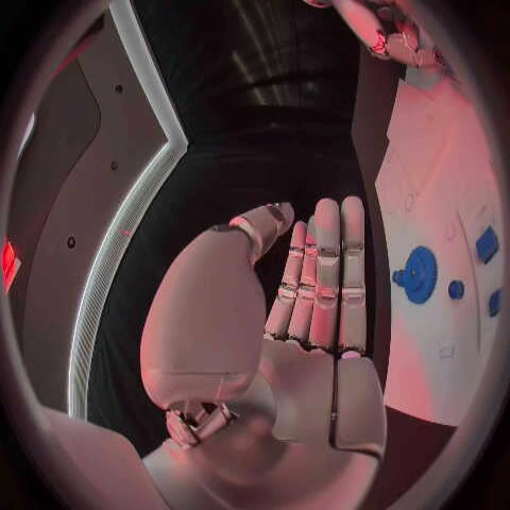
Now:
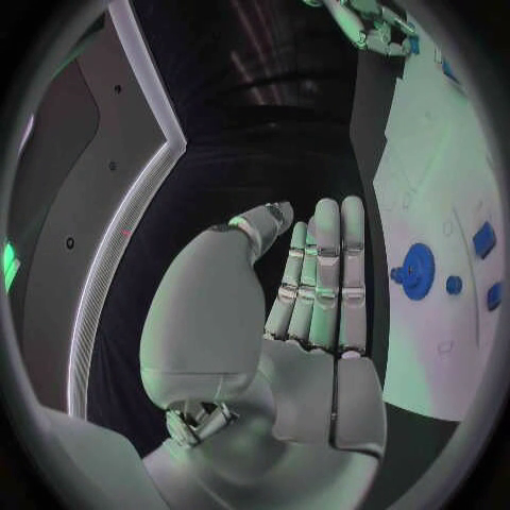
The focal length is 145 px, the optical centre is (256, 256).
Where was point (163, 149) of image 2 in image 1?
[164, 149]
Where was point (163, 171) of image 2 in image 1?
[164, 171]
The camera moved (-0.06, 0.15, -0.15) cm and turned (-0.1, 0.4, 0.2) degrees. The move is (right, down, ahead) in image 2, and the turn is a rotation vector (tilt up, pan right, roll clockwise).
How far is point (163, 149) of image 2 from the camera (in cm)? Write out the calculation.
In image 1: (164, 149)
Lens distortion: too large to triangulate
Depth by eye ≈ 111.1 cm
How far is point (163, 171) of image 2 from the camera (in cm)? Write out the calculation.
In image 1: (164, 171)
Lens distortion: too large to triangulate
Depth by eye ≈ 114.5 cm
